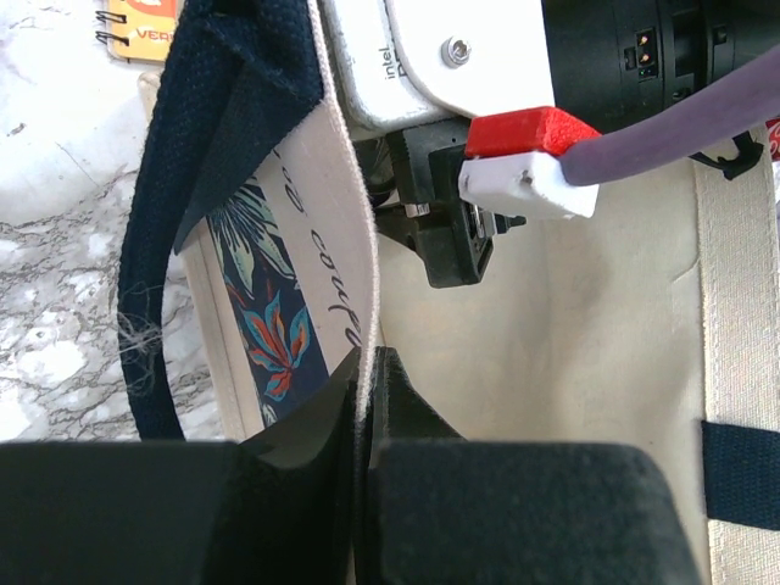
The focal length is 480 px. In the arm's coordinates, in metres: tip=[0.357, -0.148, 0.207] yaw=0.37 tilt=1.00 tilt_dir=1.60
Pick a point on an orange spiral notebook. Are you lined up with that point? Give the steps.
Orange spiral notebook: pixel (139, 24)
Spot straight below the gripper: (252, 337)
Error right in the picture: about -0.069 m
Error up in the picture: about 0.183 m
Picture right, in the arm's axes = (cos(yaw), sin(yaw)) = (cos(0.37), sin(0.37)) = (0.932, 0.362)
Picture up, in the arm's axes = (-sin(yaw), cos(yaw)) = (-0.362, 0.932)
Move = error right * picture right + error up * picture up = -0.069 * (0.932, 0.362) + 0.183 * (-0.362, 0.932) = (-0.131, 0.146) m
Target = tip + move = (0.357, -0.148) + (-0.131, 0.146) = (0.226, -0.002) m
Length of the move = sqrt((-0.131)^2 + 0.146^2) = 0.196 m
Lined up (within 0.02 m)? 0.196 >= 0.02, so no
